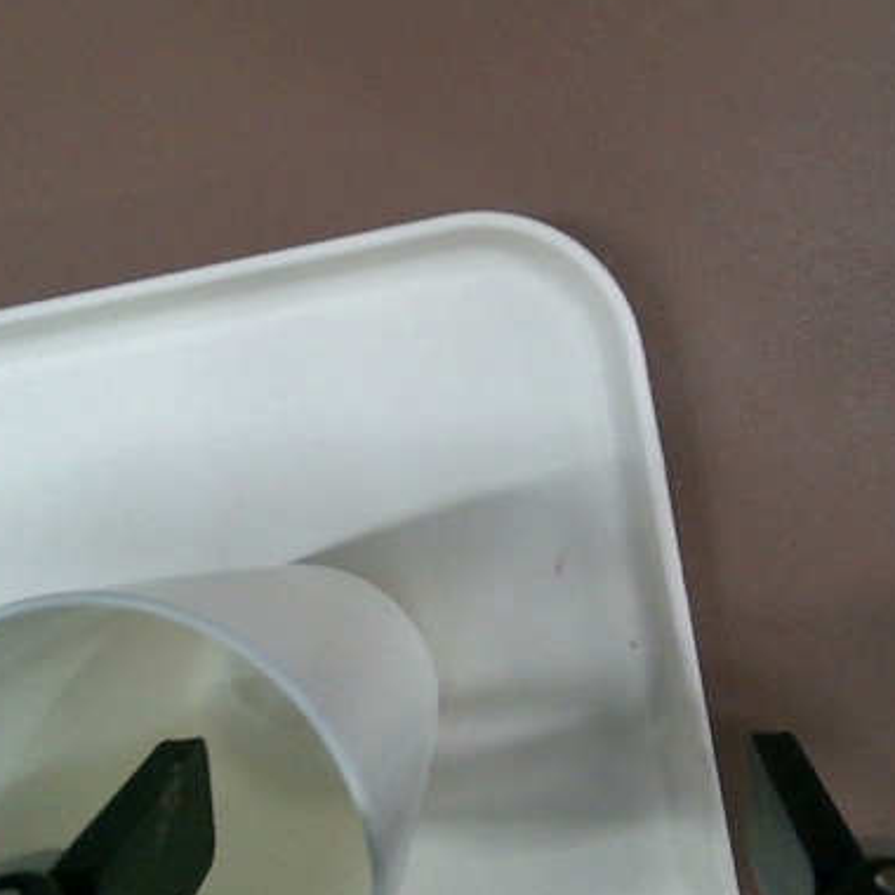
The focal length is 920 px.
- Would turning the camera to the left make the cup @ (1, 743) drift toward the edge of the frame?
1. yes 2. no
- 2.
- Within the frame, could more equal-width items be lined up side by side to the right of the cup @ (1, 743) than to its left?
1. no 2. yes
- 2.
